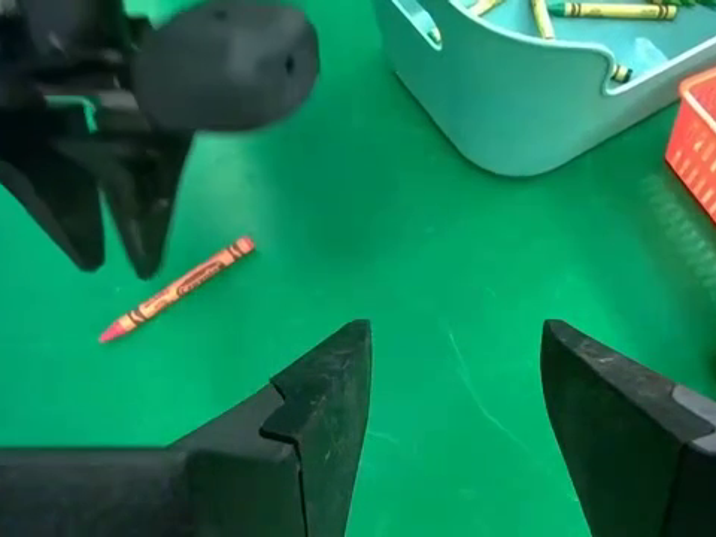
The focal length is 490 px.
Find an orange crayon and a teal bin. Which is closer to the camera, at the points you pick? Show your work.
Orange crayon: at (200, 275), depth ≈ 26.7 cm
Teal bin: at (518, 94), depth ≈ 21.1 cm
Compare the depths: 21.1 < 26.7
Answer: teal bin
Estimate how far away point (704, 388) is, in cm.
24.1
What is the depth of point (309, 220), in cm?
28.4
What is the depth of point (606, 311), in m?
0.26
